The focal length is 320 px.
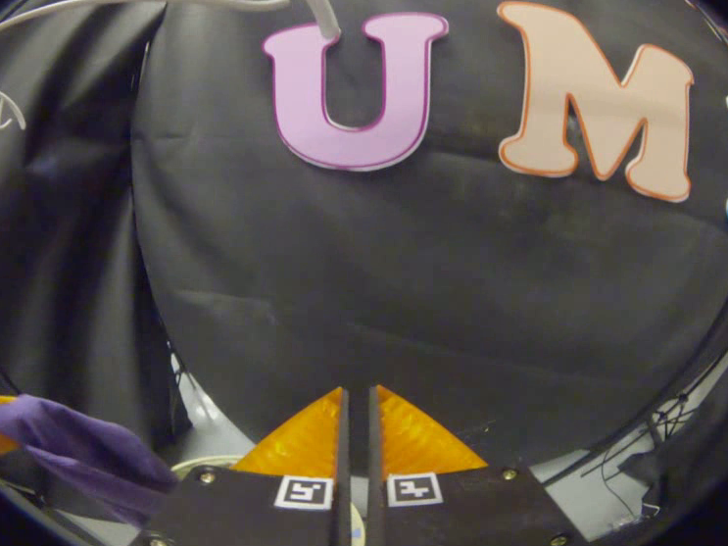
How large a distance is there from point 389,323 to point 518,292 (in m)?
0.223

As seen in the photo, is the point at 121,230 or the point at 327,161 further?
the point at 121,230

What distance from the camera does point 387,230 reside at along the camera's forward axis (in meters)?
0.456

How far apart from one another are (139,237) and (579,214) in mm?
838

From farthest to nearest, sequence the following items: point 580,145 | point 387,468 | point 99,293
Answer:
1. point 99,293
2. point 580,145
3. point 387,468

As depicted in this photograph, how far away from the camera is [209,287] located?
0.600 m

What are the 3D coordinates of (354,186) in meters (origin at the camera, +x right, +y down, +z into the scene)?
(-0.014, -0.143, 0.440)

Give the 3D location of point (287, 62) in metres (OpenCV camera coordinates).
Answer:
(-0.118, -0.372, 0.373)

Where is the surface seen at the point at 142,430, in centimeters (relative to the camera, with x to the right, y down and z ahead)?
(-67.6, 56.3, 66.3)

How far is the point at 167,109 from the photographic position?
43.7 cm

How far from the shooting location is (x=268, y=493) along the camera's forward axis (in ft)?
0.187

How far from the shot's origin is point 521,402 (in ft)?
1.740

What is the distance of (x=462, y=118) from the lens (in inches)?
13.67

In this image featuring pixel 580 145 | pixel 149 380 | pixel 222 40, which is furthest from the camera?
pixel 149 380

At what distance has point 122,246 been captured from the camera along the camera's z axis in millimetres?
539

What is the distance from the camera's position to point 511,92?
0.306 meters

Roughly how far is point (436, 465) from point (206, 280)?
62.7cm

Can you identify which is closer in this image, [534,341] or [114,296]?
[534,341]

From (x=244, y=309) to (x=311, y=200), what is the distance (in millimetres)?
298

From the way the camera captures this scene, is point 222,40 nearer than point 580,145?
No

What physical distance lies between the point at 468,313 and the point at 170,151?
63.4 centimetres

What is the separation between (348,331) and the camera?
557 millimetres

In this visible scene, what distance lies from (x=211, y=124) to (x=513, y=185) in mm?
508
